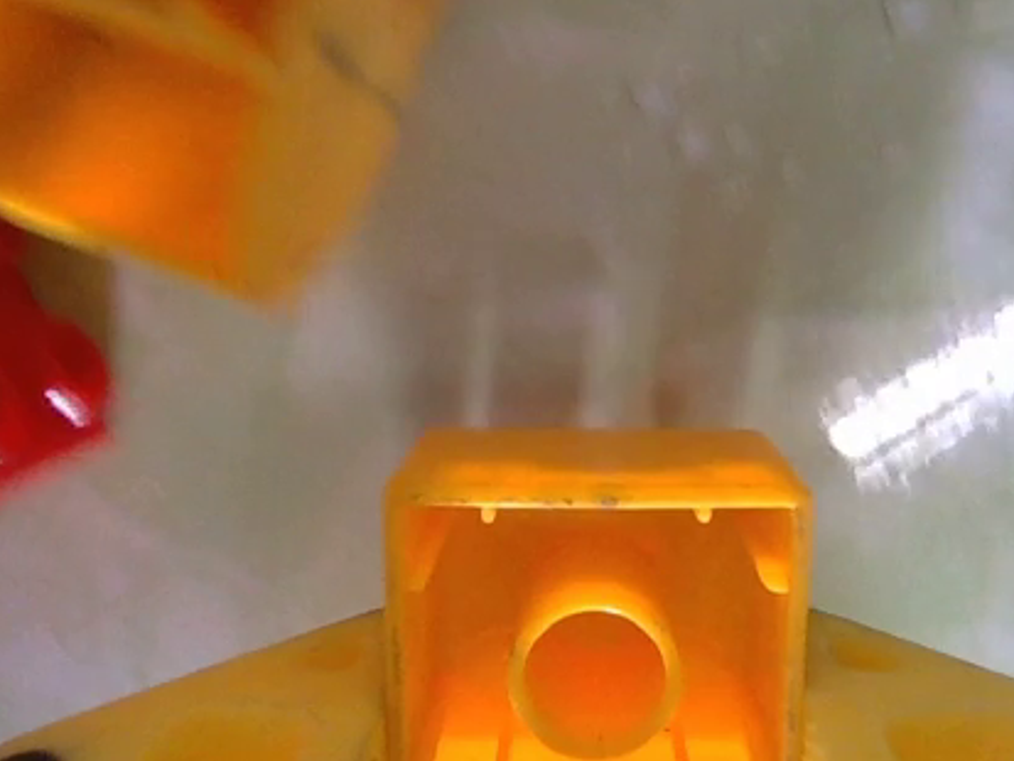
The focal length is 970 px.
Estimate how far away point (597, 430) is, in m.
0.10
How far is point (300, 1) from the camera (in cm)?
5.9
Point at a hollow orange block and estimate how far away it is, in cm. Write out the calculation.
Position in the image: (595, 600)
Endpoints: (394, 657), (801, 657)
Size in the image = 801 - 394 = 407 px
Actual size ≈ 3.2 cm
Distance = focal length * actual size / size in the image = 970 * 3.2 / 407 = 7.6 cm
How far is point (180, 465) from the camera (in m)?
0.10
